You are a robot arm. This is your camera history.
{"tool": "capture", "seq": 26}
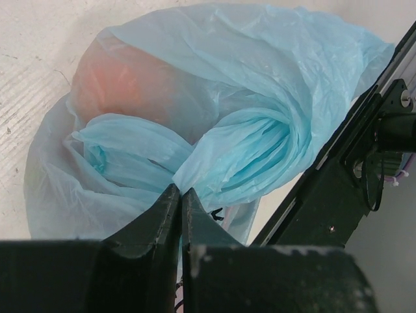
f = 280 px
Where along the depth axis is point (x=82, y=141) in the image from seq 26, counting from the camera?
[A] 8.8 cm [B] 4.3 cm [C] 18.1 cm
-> [C]
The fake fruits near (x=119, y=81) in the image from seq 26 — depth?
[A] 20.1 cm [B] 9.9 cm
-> [A]
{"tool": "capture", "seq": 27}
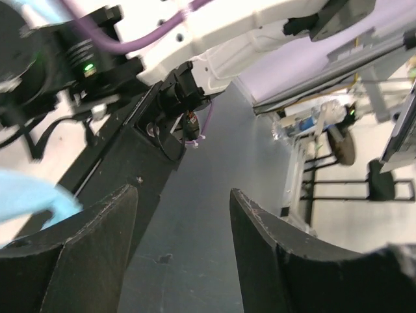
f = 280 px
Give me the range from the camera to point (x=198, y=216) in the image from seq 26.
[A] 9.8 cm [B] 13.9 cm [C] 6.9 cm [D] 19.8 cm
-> [A]
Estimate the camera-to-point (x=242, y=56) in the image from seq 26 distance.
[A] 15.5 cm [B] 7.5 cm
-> [A]
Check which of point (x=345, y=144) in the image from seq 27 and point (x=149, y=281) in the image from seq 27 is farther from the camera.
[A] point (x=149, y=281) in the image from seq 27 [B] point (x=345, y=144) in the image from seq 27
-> [B]
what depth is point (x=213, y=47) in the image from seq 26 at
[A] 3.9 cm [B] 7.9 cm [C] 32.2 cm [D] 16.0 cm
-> [D]
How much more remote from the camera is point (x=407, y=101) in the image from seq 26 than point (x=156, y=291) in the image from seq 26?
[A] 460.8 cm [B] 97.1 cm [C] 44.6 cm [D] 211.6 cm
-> [C]
